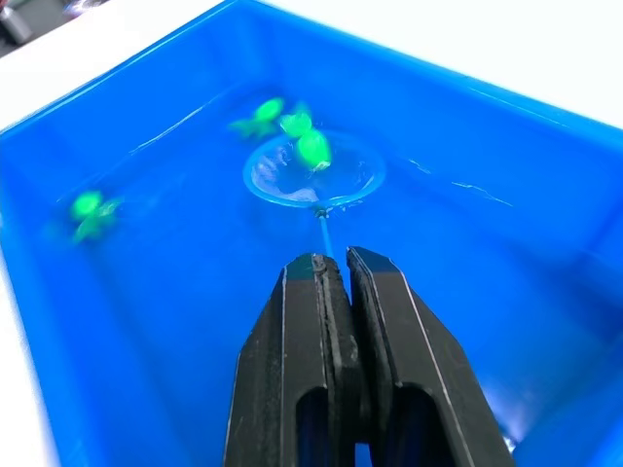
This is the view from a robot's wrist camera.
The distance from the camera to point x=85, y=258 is 229 millimetres.
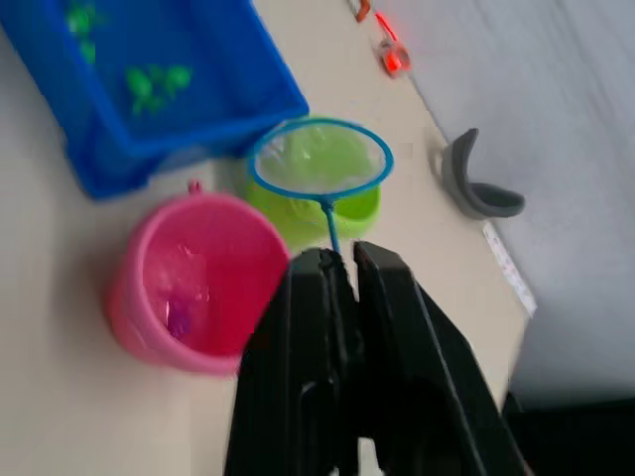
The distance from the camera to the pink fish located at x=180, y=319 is 283 millimetres.
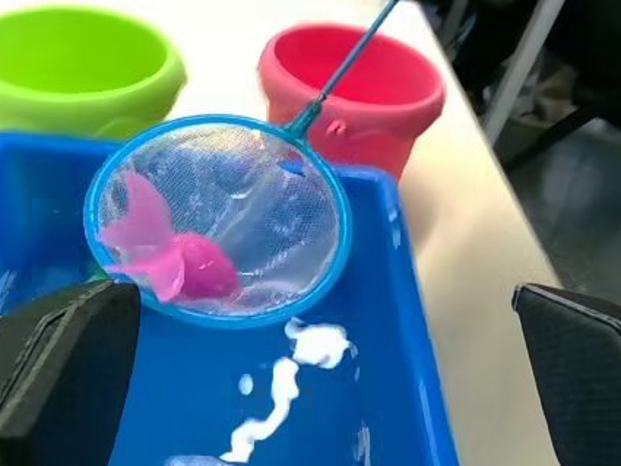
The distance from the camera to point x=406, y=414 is 200 millimetres.
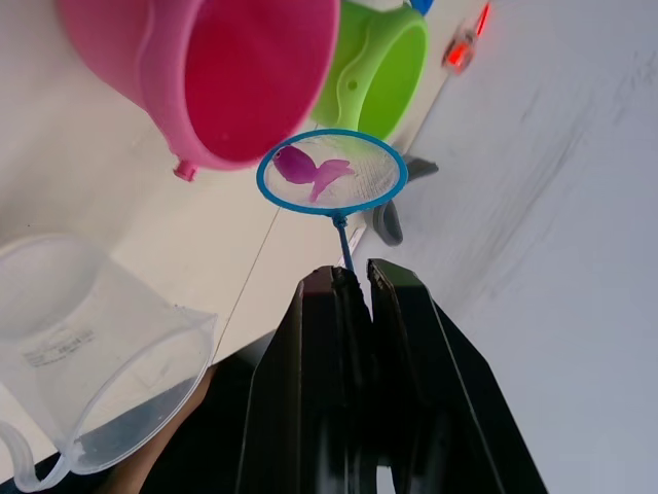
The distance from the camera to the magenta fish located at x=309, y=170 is 202 millimetres.
